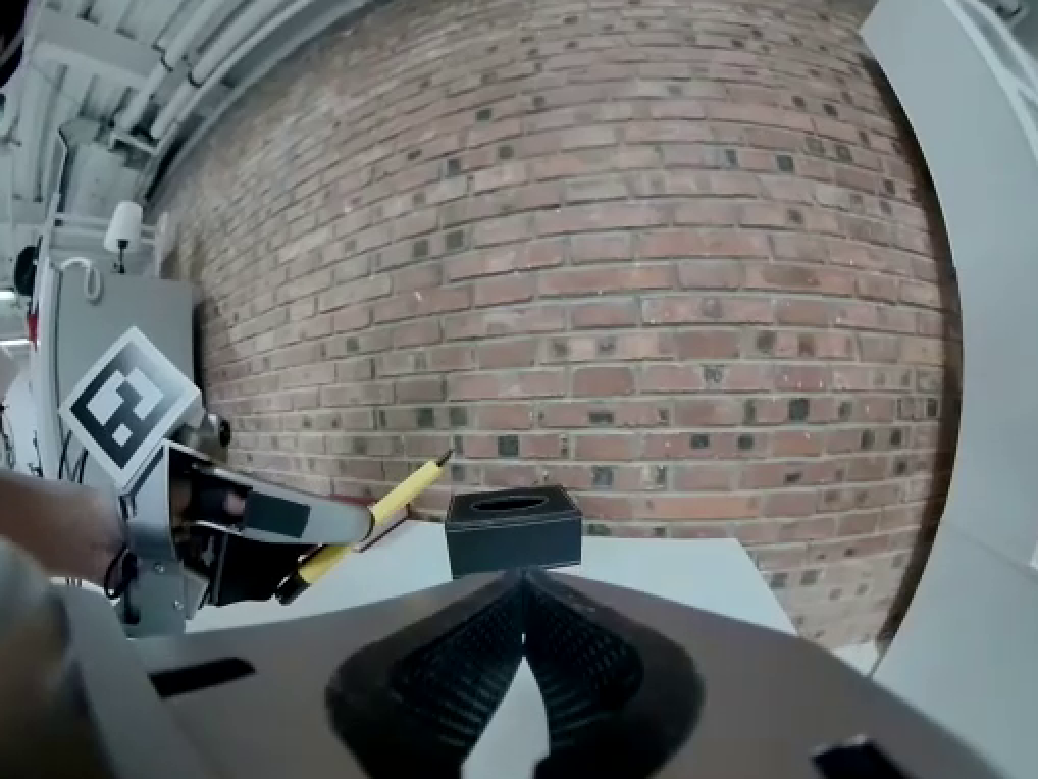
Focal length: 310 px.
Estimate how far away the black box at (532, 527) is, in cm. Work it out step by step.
Actual size ≈ 19.4 cm
Edge pixels: (447, 536), (581, 523)
Size in pixels = √((581 − 447)² + (536 − 523)²) = 135 px
Distance from the camera = focal length × actual size / size in pixels = 310 × 19.4 / 135 = 44.5 cm
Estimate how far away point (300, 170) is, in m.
0.610
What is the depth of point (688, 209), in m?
0.440
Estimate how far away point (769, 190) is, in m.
0.396
